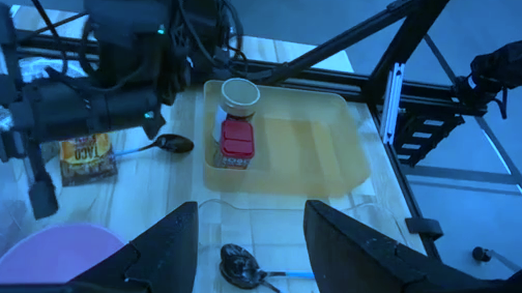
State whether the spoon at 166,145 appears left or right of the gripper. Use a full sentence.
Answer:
To center on the spoon at 166,145, the arm must translate left.
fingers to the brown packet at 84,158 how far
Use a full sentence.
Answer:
The distance separating the brown packet at 84,158 from the fingertips is 44.4 cm.
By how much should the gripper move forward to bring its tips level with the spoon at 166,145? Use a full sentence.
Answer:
The fingertips would draw even with the spoon at 166,145 after a forward move of 41.4 cm.
